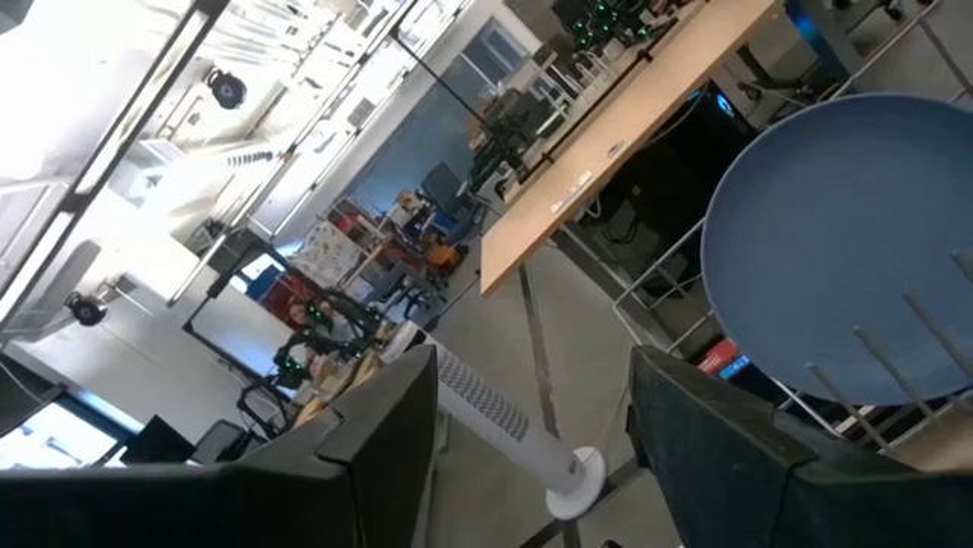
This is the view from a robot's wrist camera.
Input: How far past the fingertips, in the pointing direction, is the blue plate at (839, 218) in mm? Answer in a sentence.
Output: It's 213 mm.
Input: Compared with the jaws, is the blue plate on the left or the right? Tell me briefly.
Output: My answer: right.
